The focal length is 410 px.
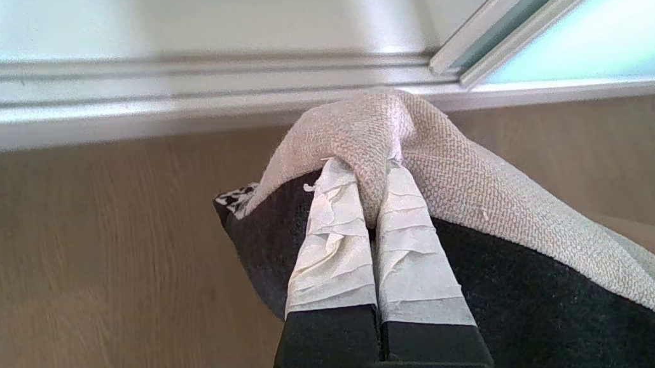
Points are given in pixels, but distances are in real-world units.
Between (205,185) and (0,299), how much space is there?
0.303 metres

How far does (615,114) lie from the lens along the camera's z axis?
3.711 ft

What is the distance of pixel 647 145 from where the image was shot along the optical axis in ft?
3.757

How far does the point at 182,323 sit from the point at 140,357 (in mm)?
66

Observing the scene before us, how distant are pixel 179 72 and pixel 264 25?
17.3 cm

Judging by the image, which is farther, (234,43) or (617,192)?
(617,192)

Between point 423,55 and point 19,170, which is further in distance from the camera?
point 423,55

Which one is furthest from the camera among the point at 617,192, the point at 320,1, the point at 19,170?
the point at 617,192

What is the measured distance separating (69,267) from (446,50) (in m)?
0.705

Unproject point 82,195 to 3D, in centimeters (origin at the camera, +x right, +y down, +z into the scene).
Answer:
(-35.6, 1.7, 59.4)

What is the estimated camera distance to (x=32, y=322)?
52.6 centimetres

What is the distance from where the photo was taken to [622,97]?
116.5 cm

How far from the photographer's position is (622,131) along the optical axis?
1120 millimetres

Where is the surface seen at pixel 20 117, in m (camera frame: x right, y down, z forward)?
(-0.404, -0.088, 0.536)

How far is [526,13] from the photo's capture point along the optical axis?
2.173ft

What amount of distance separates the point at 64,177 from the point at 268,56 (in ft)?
1.203

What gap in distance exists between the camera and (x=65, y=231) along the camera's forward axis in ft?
1.877

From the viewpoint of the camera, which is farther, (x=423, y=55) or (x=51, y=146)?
(x=423, y=55)

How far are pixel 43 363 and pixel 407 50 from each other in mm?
774

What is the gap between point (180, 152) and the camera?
0.666 meters

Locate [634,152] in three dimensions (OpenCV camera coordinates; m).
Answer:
(0.826, -0.084, 1.112)

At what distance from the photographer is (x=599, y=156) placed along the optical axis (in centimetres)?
106.8

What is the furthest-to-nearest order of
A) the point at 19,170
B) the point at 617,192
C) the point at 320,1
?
the point at 617,192
the point at 320,1
the point at 19,170
